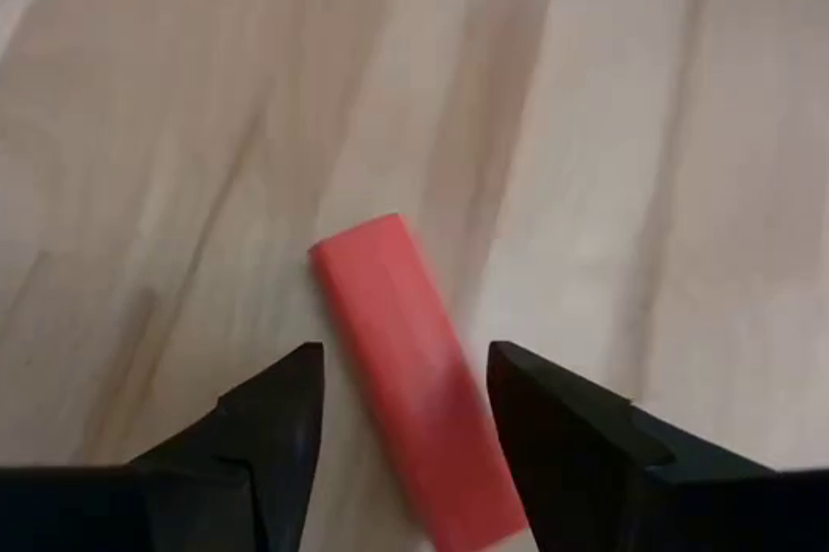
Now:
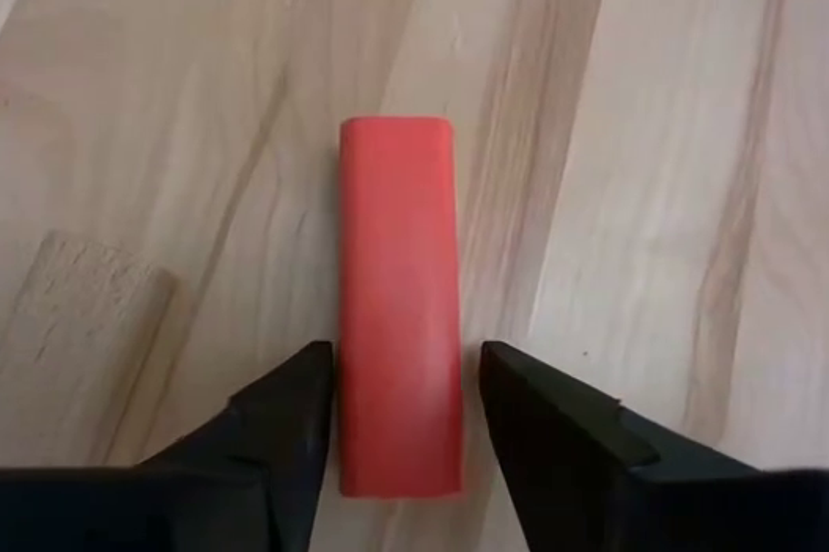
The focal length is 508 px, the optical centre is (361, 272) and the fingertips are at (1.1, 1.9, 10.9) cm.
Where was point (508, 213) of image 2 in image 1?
[456, 238]
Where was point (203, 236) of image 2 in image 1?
[180, 258]
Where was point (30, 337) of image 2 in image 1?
[21, 345]
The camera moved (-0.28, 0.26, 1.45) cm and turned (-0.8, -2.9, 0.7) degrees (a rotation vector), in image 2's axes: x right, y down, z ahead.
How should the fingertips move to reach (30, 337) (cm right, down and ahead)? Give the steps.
Match in image 1: (21, 345)
Lens distortion: small
With the camera's turn undone = (21, 345) rotated by (0.8, 2.9, -0.7) degrees = (58, 339)
Disparity in x = 58 - 30 = 28 px
Pixels from centre = 58 - 361 = -303 px
Depth = (focal length × move right - pixels from centre × move ahead) / disparity = (508 × (-0.28) - (-303) × 1.45) / 28 = (-142.24 - (-439.35)) / 28 = 297.11 / 28 = 10.6 cm
Right of the camera = (x - centre x) × depth / focal length = (30 - 361) × 10.6 / 508 = -6.9 cm
Down from the camera = (y - centre y) × depth / focal length = (337 - 272) × 10.6 / 508 = 1.4 cm
From the fingertips = (right, down, depth) - fingertips = (-6.9, 1.4, 10.6) - (1.1, 1.9, 10.9) = (-8.0, -0.5, -0.3) cm
If I closed now, would that point be between the fingertips? no
